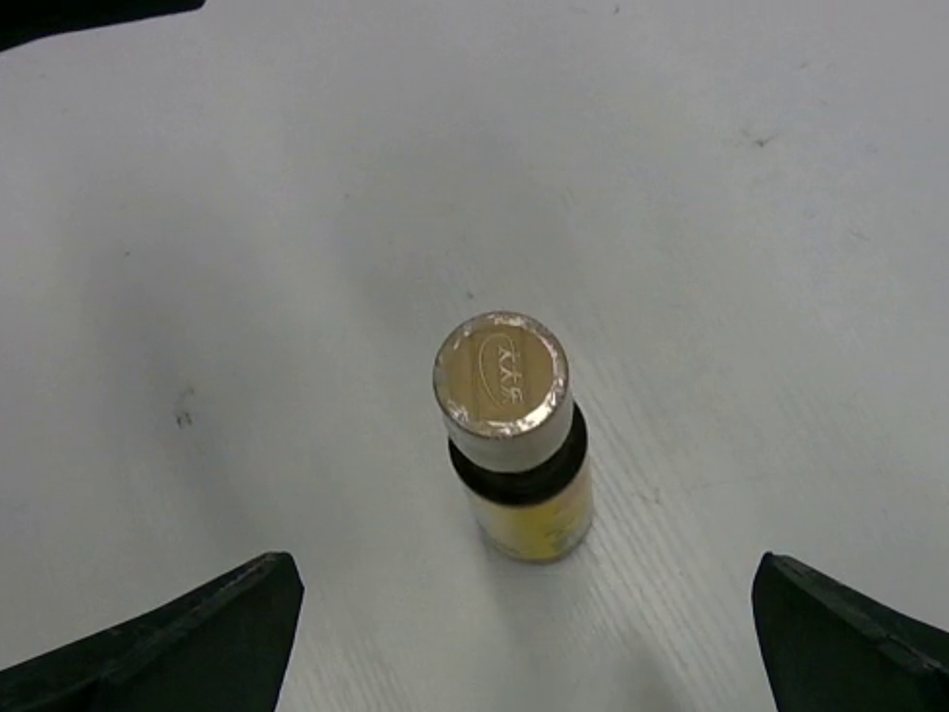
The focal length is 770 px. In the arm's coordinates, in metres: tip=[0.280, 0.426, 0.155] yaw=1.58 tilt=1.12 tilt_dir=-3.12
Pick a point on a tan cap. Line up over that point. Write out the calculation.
Tan cap: pixel (499, 369)
Spot straight below the gripper: (542, 619)
Gap right in the picture ≈ -0.004 m
Gap up in the picture ≈ 0.039 m
Picture right, in the arm's axes = (cos(yaw), sin(yaw)) = (cos(1.58), sin(1.58)) = (-0.009, 1.000)
Picture up, in the arm's axes = (-sin(yaw), cos(yaw)) = (-1.000, -0.009)
Move = gap right · picture right + gap up · picture up = -0.004 · (-0.009, 1.000) + 0.039 · (-1.000, -0.009) = (-0.039, -0.004) m
Goal = tip + move = (0.280, 0.426) + (-0.039, -0.004) = (0.241, 0.422) m
Distance to move = √((-0.039)² + (-0.004)²) = 0.039 m
Lined up already (within 0.02 m)? 0.039 ≥ 0.02, so no
